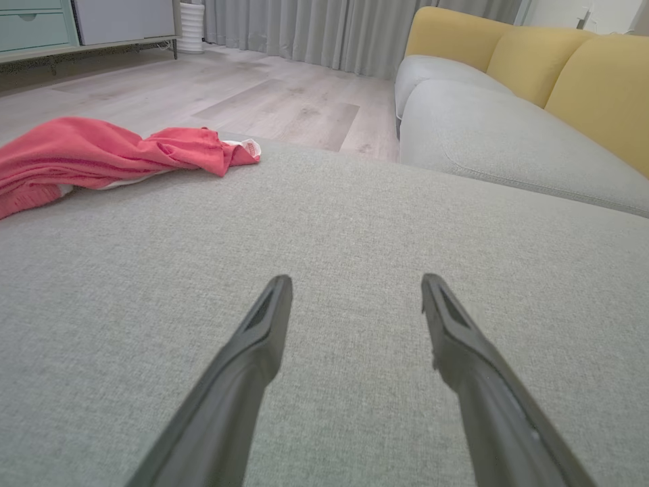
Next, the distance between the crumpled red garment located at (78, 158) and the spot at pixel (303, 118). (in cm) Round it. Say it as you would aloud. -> One hundred seventy centimetres.
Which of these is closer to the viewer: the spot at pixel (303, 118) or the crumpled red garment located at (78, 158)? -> The crumpled red garment located at (78, 158).
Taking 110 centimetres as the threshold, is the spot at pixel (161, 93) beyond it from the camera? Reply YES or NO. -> YES.
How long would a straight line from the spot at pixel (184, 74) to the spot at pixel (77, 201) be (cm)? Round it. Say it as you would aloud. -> Two hundred forty-one centimetres.
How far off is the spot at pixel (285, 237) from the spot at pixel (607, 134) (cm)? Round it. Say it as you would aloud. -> One hundred twenty centimetres.
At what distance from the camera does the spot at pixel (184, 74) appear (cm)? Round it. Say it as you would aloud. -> Two hundred thirty-two centimetres.
